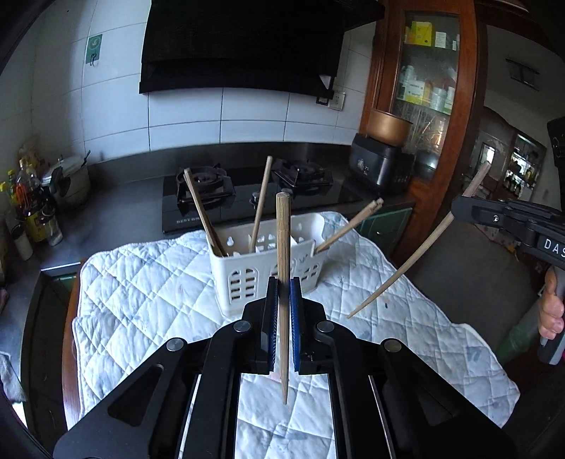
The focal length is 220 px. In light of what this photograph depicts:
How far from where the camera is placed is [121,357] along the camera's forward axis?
226mm

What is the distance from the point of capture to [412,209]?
1027 millimetres

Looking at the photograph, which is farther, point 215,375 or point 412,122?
point 412,122

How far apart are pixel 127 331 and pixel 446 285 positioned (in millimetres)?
2249

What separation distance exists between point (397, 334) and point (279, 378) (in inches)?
9.16

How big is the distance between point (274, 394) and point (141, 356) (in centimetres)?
21.2

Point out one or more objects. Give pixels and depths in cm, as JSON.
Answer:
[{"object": "white slotted utensil holder", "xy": [268, 262], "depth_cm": 29.6}, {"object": "wooden chopstick", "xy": [284, 248], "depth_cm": 11.8}, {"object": "white quilted cloth", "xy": [149, 282], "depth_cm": 36.4}, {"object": "wooden cabinet", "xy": [423, 89], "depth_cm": 81.6}]

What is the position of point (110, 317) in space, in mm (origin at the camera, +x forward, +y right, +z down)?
(276, -317, 161)

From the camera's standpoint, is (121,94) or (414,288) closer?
(414,288)

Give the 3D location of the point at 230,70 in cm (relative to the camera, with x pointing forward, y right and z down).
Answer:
(69.1, -21.9, -63.6)

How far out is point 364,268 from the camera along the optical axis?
0.48 m

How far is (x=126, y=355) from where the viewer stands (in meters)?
0.23

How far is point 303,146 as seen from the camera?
43.22 inches

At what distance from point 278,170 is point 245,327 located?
90.7 centimetres

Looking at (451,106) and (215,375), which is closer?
(215,375)

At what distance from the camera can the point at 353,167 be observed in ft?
3.29

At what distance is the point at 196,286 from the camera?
383 millimetres

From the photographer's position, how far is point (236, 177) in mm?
888
